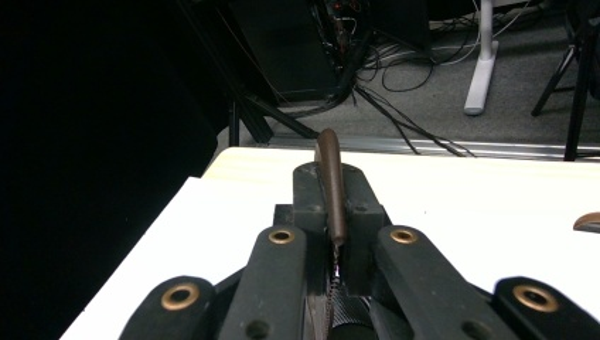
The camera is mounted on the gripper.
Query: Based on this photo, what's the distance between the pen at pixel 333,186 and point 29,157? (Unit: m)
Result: roughly 1.165m
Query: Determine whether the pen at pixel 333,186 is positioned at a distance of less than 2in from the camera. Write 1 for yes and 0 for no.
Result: 0
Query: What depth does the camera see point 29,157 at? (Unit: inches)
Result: Around 36.0in.
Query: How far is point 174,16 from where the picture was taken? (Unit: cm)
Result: 115.8cm or so.
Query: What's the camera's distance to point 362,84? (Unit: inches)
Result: 67.3in or so.
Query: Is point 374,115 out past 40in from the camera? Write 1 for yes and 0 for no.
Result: 1
